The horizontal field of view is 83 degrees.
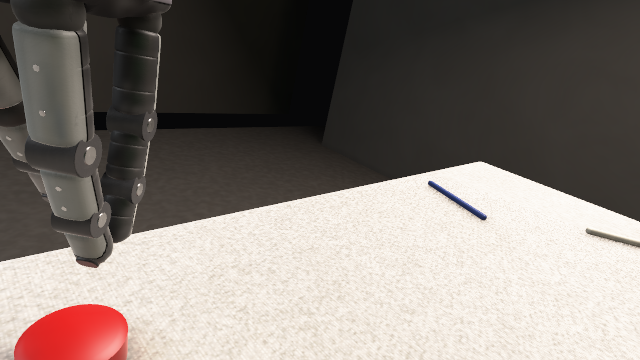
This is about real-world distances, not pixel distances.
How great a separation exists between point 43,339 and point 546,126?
261.1 cm

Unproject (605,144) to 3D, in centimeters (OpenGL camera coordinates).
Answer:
(161.7, 20.1, -206.0)

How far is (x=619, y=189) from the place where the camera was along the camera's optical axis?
2040 millimetres

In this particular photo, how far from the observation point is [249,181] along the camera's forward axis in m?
2.44

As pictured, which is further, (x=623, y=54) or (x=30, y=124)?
(x=623, y=54)

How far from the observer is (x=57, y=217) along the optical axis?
0.15 m

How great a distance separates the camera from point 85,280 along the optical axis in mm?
268

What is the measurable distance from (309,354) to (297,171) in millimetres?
2567

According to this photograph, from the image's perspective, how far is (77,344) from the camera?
0.19 meters

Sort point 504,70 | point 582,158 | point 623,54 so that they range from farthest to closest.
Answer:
point 504,70 > point 582,158 > point 623,54

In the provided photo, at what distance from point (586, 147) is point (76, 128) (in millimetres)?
2589

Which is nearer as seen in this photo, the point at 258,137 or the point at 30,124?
the point at 30,124

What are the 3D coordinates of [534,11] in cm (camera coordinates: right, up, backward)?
(131.2, 103.1, -222.5)

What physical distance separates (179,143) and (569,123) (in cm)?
266.6

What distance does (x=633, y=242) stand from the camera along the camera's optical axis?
57.0 centimetres

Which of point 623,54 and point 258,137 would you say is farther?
point 258,137

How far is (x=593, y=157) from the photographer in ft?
6.91

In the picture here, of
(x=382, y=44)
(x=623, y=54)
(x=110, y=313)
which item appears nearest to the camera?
(x=110, y=313)

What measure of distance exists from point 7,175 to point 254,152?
157.0cm

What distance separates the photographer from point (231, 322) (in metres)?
0.26

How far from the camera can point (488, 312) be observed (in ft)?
1.10

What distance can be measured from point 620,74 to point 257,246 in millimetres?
2434

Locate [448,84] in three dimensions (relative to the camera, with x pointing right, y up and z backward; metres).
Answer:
(0.938, 0.697, -2.655)
